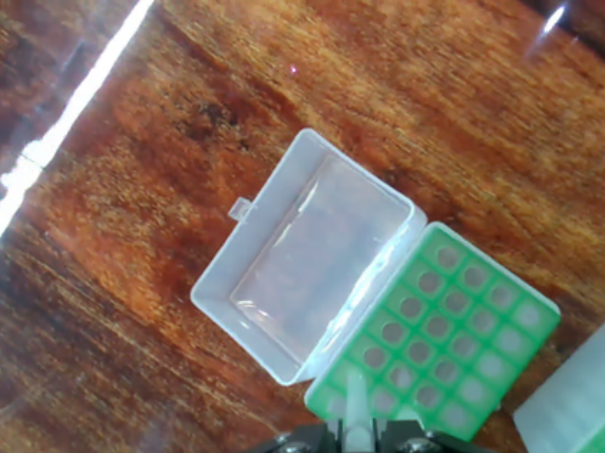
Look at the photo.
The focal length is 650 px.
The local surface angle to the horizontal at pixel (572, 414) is 87 deg.
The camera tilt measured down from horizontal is 82 deg.
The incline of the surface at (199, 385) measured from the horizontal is 0 deg.
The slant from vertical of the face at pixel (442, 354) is 87 deg.
